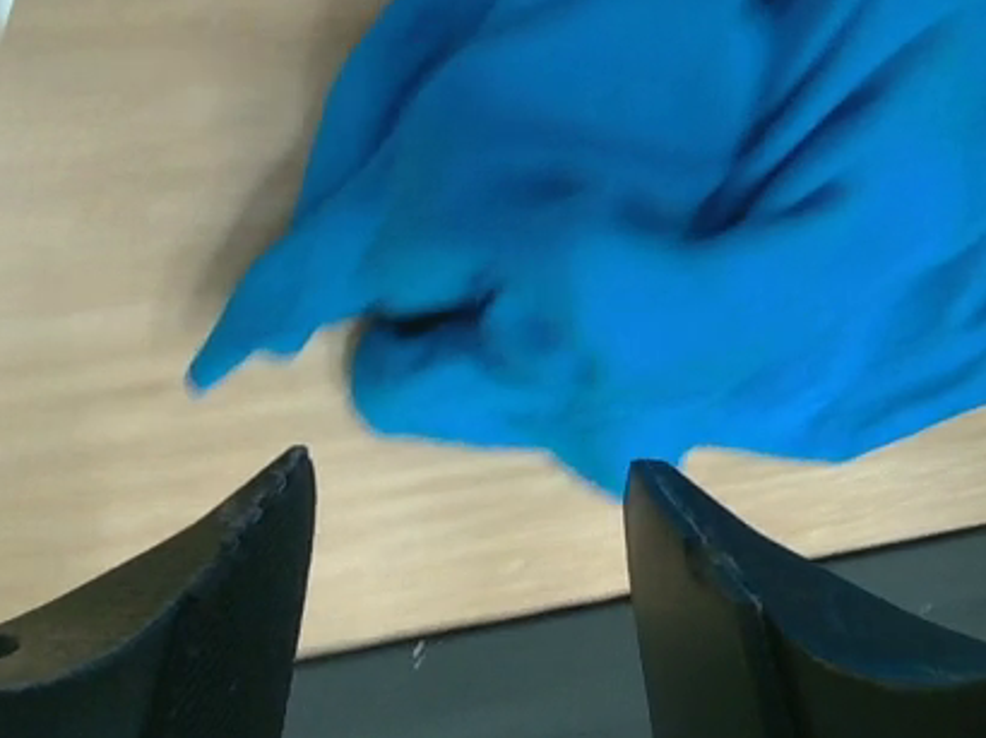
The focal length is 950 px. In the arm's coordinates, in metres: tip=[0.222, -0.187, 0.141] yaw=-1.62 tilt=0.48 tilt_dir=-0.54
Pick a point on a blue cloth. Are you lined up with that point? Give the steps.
Blue cloth: at (713, 140)
Going straight down, the gripper lands at: (385, 260)
Offset right in the picture ≈ 0.087 m
Offset up in the picture ≈ 0.024 m
Picture right, in the arm's axes = (cos(yaw), sin(yaw)) = (cos(-1.62), sin(-1.62)) = (-0.049, -0.999)
Picture up, in the arm's axes = (-sin(yaw), cos(yaw)) = (0.999, -0.049)
Move = offset right * picture right + offset up * picture up = 0.087 * (-0.049, -0.999) + 0.024 * (0.999, -0.049) = (0.020, -0.088) m
Goal = tip + move = (0.222, -0.187) + (0.020, -0.088) = (0.242, -0.275) m
Length of the move = sqrt(0.020^2 + (-0.088)^2) = 0.090 m
Lined up (within 0.02 m)? 0.090 >= 0.02, so no
